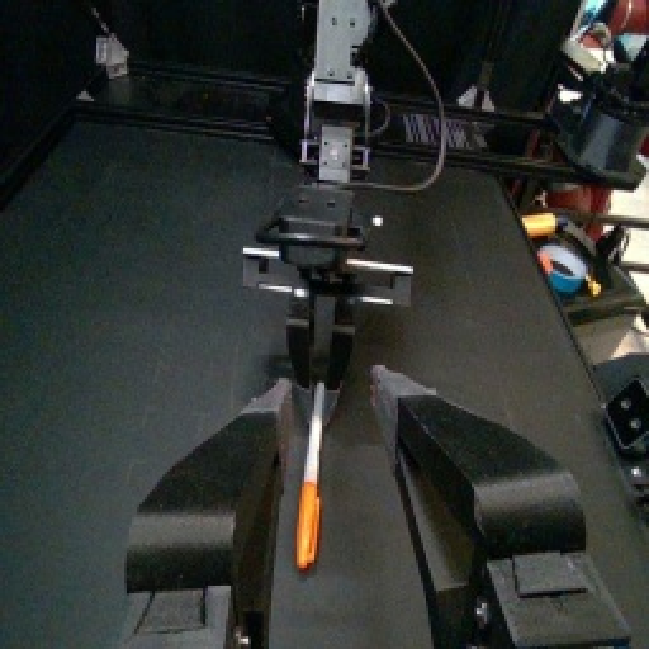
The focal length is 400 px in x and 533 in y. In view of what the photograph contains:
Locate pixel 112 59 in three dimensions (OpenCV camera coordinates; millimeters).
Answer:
(-420, -402, 781)

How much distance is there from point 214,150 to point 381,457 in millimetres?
476

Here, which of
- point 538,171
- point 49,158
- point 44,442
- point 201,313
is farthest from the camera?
point 538,171

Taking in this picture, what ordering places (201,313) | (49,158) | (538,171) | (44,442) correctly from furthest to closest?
(538,171)
(49,158)
(201,313)
(44,442)

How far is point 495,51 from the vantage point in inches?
31.98

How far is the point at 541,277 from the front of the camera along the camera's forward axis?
54.6 cm

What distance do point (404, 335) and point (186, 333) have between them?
239 millimetres

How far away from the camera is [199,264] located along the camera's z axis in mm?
483

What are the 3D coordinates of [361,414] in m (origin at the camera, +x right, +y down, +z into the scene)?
(0.036, 0.062, 0.385)

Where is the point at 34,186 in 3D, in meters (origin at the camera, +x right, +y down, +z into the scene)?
(-0.398, -0.147, 0.539)

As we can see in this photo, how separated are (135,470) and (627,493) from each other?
44.5 cm

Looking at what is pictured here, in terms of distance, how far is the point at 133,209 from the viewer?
1.754 feet

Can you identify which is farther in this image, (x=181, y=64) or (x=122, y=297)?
(x=181, y=64)

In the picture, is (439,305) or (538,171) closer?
(439,305)

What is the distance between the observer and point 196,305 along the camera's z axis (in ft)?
1.453

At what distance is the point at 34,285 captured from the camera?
437 millimetres

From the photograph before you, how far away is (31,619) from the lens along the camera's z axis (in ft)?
0.859

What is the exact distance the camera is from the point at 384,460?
1.181ft

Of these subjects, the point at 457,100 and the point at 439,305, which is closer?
the point at 439,305

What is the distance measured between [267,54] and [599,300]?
0.793 metres

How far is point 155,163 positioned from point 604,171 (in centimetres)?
78.0

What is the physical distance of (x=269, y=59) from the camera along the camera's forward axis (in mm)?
839

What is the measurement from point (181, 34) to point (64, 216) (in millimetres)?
463
